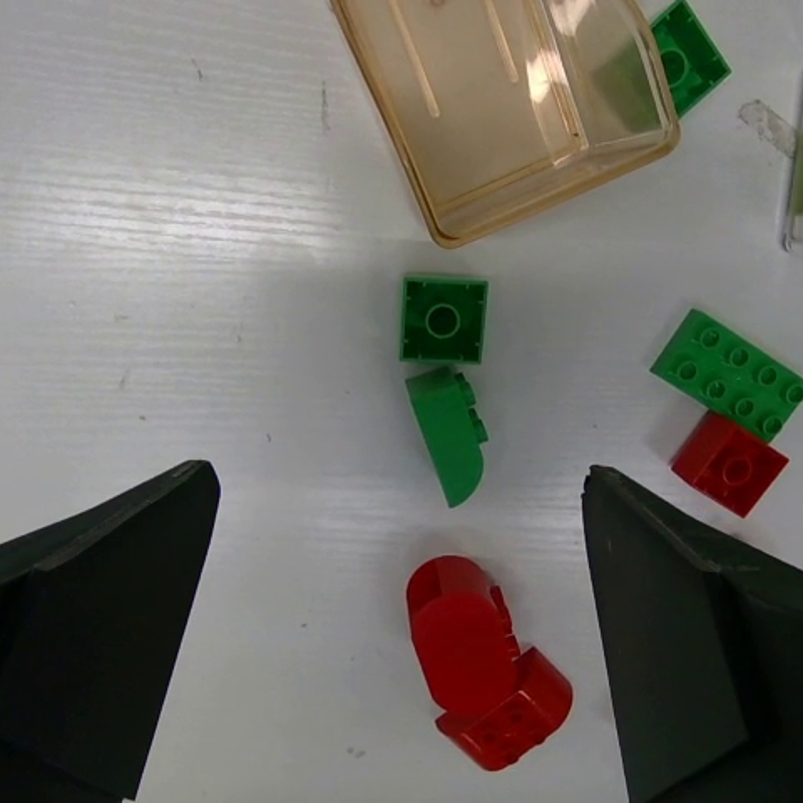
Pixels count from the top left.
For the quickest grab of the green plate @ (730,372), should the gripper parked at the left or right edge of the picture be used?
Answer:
Right.
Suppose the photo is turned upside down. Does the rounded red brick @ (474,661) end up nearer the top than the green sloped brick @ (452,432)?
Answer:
Yes.
